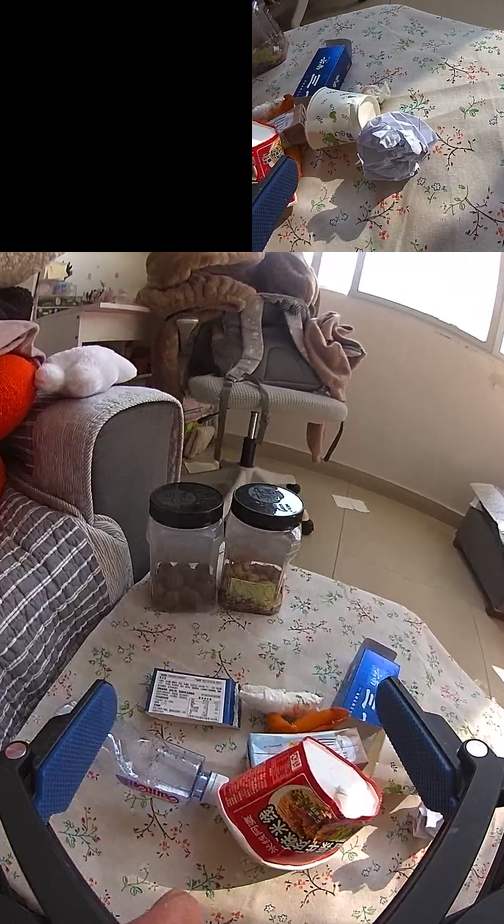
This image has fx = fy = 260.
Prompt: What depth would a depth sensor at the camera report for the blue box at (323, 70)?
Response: ~37.5 centimeters

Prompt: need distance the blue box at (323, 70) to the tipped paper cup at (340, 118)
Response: ~11.4 centimeters

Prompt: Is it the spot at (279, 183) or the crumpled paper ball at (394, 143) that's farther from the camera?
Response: The crumpled paper ball at (394, 143)

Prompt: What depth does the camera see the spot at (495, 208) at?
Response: ~22.3 centimeters

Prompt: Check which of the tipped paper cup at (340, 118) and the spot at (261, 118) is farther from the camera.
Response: The spot at (261, 118)

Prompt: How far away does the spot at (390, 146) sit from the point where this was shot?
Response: ~21.9 centimeters

